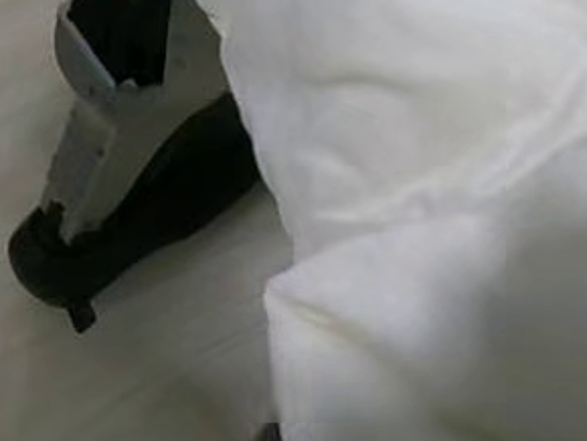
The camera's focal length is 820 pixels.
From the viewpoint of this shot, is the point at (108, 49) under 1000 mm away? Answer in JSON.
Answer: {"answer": true}
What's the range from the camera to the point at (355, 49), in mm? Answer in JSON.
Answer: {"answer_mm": 98}
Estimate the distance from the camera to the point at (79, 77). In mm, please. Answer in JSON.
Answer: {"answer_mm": 463}
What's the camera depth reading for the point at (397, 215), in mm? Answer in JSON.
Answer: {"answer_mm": 86}
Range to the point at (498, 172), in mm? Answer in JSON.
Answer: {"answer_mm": 81}
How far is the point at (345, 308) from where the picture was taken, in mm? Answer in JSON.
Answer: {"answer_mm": 71}
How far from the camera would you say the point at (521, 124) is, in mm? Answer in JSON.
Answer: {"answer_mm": 83}
